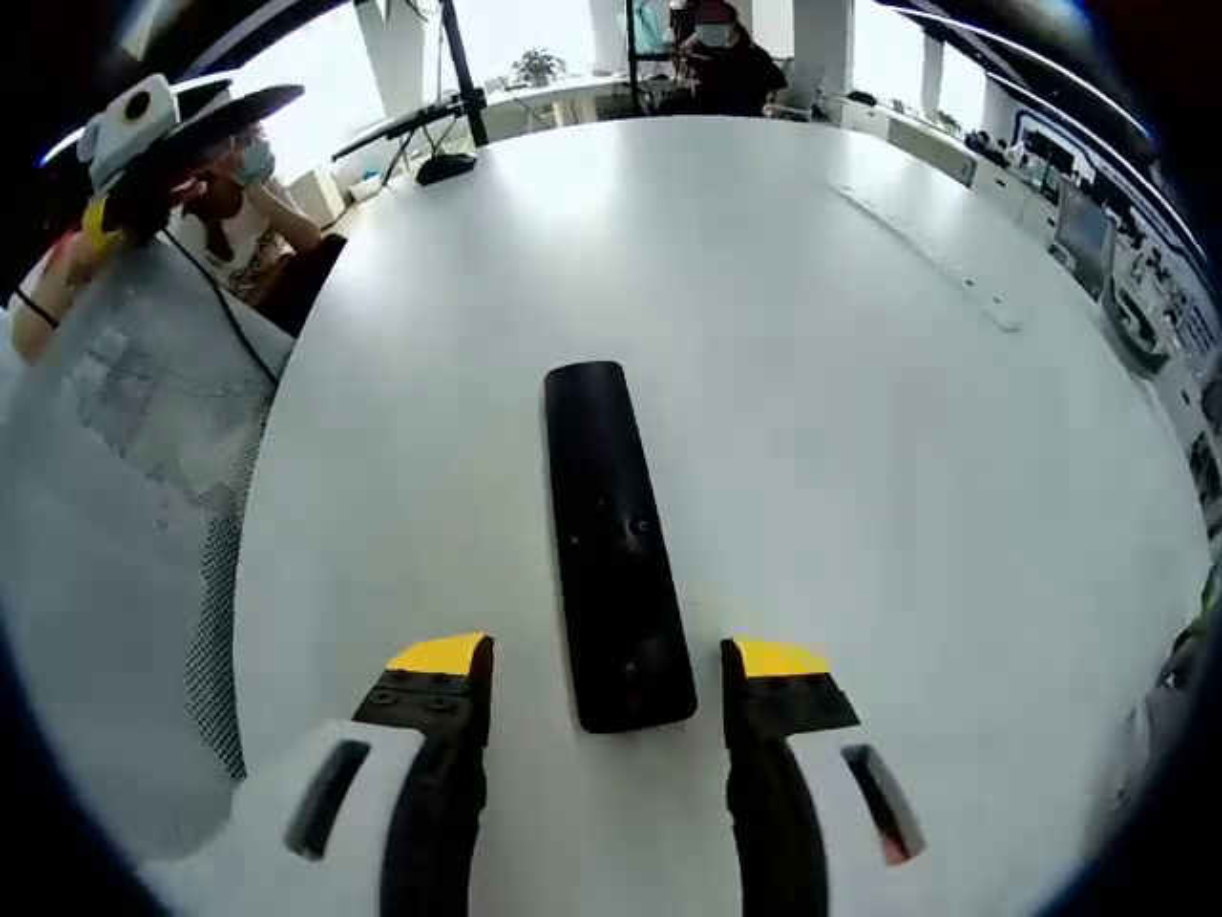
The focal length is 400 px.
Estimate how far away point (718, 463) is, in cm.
16.1
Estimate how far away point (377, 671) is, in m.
0.125
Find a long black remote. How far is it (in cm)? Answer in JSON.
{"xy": [631, 663], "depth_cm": 11.3}
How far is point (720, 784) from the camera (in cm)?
9.6
